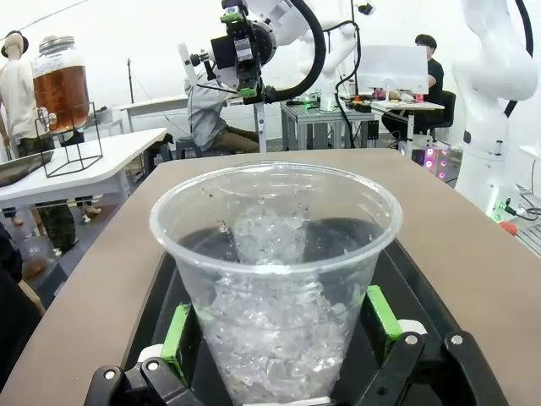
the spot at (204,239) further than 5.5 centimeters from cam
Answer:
yep
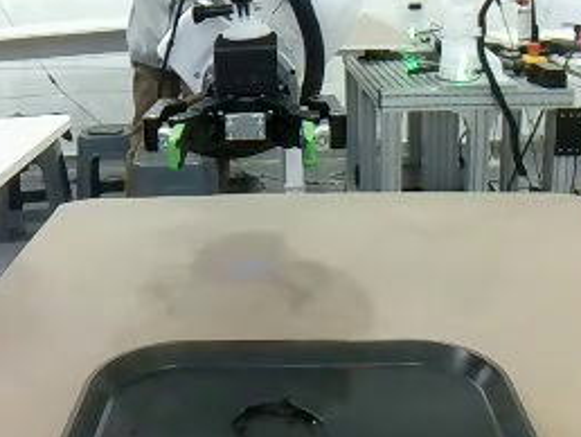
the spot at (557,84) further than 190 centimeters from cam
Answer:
yep
